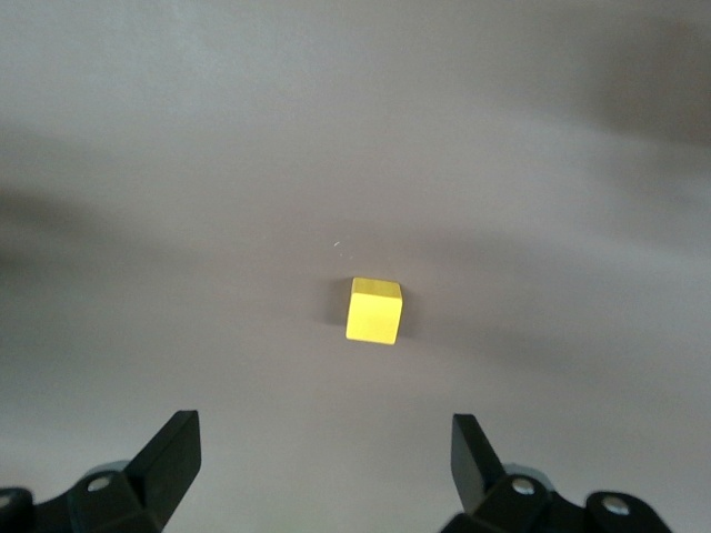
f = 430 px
In this picture, the yellow block is left of the gripper or right? Tell me briefly. Right, that's it.
Tool tip moves 7 in along its heading. Still short of the yellow block afterwards? Answer yes or no. Yes
